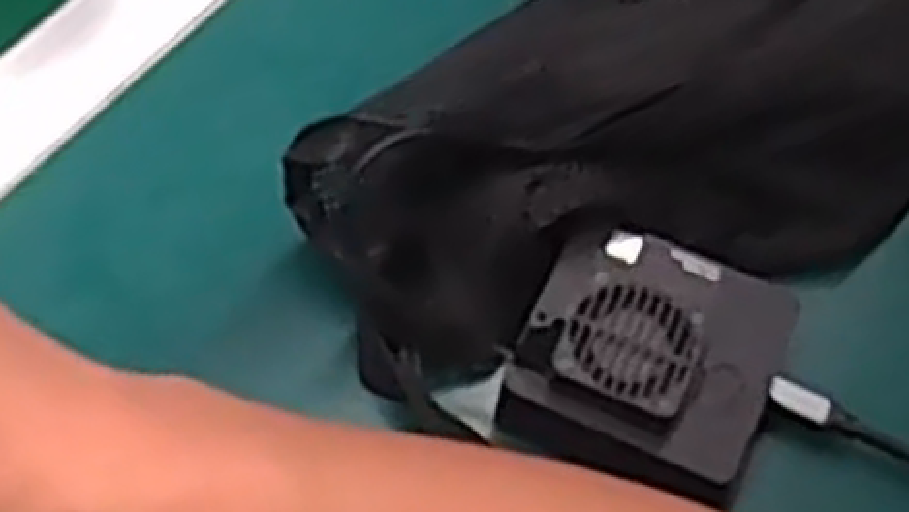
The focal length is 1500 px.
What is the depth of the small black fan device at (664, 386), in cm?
47.4
